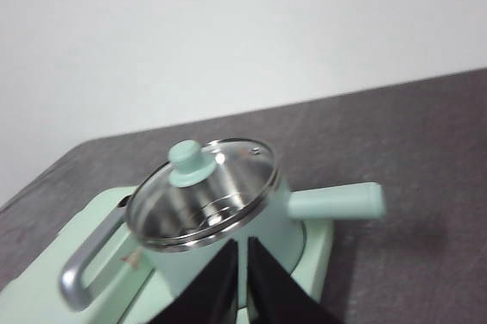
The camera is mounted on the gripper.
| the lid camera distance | 37 cm |
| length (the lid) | 15 cm |
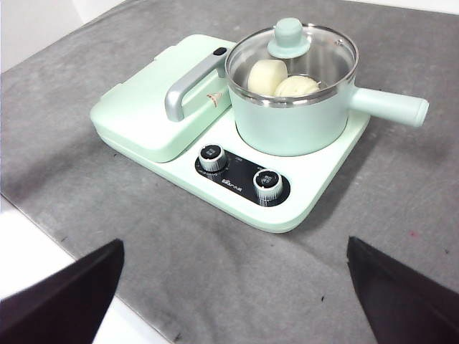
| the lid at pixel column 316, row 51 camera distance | 40 cm |
